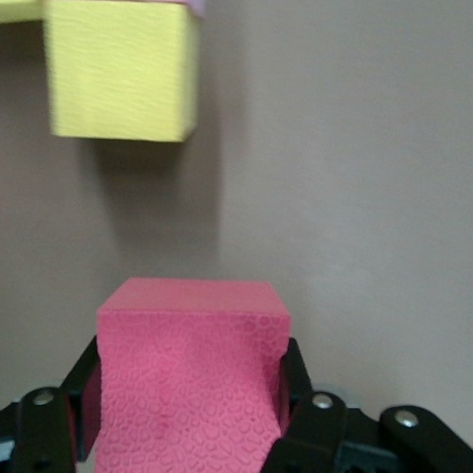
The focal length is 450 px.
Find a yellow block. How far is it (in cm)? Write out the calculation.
Location: (123, 59)
Endpoints: (118, 138), (122, 2)
Apparent size = √((122 − 118)² + (138 − 2)²) = 136 px
Actual size ≈ 5.8 cm
Distance = focal length × actual size / apparent size = 450 × 5.8 / 136 = 19.2 cm
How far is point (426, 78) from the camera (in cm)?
25.3
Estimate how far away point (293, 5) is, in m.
0.244
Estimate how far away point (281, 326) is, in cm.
13.9
